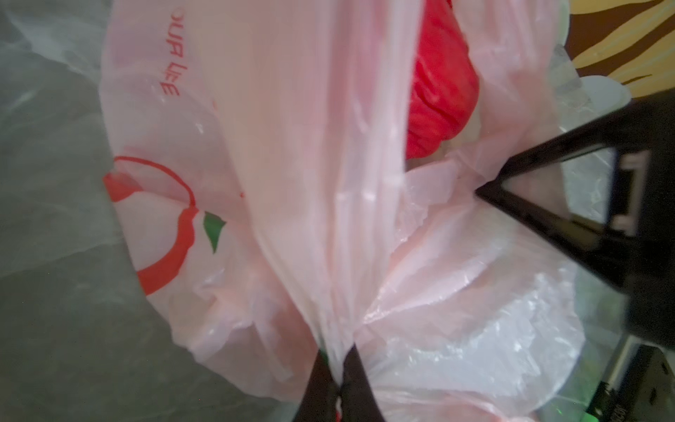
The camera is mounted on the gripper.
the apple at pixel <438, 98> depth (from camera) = 4 inches
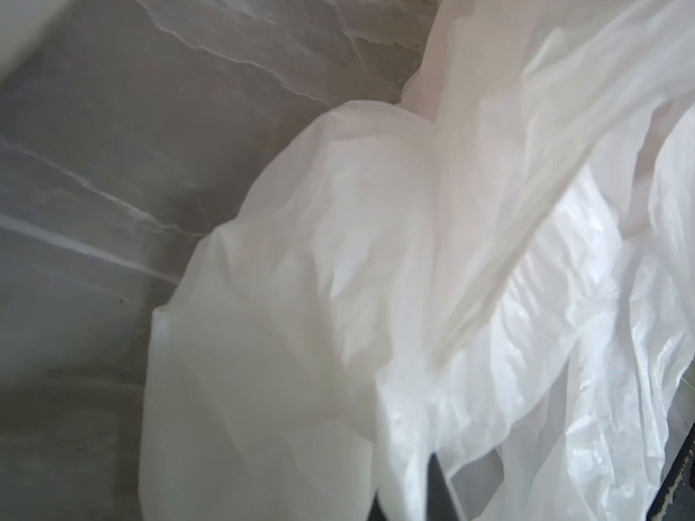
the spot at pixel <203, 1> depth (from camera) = 7 inches
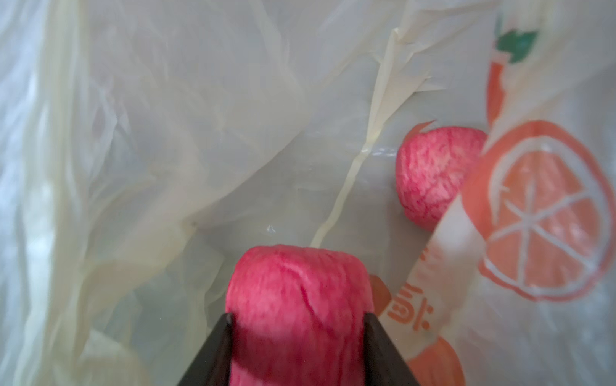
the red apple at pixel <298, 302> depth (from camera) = 3 inches
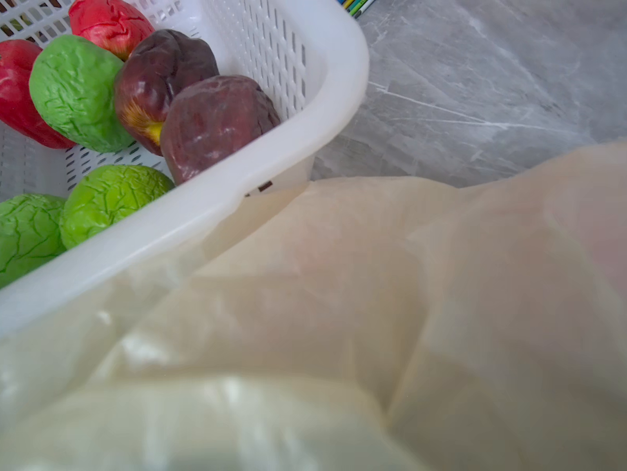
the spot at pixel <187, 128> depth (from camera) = 5 inches
